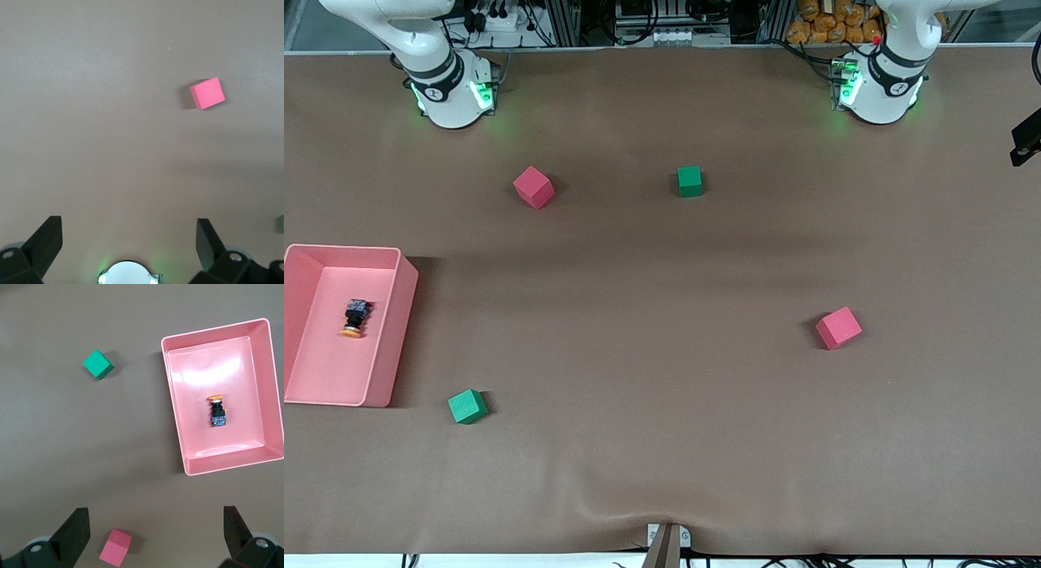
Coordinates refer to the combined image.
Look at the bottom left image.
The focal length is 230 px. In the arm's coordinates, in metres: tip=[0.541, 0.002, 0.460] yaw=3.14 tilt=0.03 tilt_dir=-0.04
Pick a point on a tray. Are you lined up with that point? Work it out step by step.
Tray: at (176, 415)
Spot straight below the gripper: (172, 429)
Offset right in the image ≈ 0.014 m
Offset up in the image ≈ 0.043 m
Image right, in the arm's axes = (cos(yaw), sin(yaw)) = (cos(3.14), sin(3.14)) = (-1.000, 0.002)
Image up, in the arm's axes = (-sin(yaw), cos(yaw)) = (-0.002, -1.000)
Move = offset right × image right + offset up × image up = 0.014 × (-1.000, 0.002) + 0.043 × (-0.002, -1.000) = (-0.014, -0.043) m
Goal = tip + move = (0.541, 0.002) + (-0.014, -0.043) = (0.527, -0.041) m
Length of the move = √((-0.014)² + (-0.043)²) = 0.045 m
Lined up (within 0.02 m)? 0.045 ≥ 0.02, so no
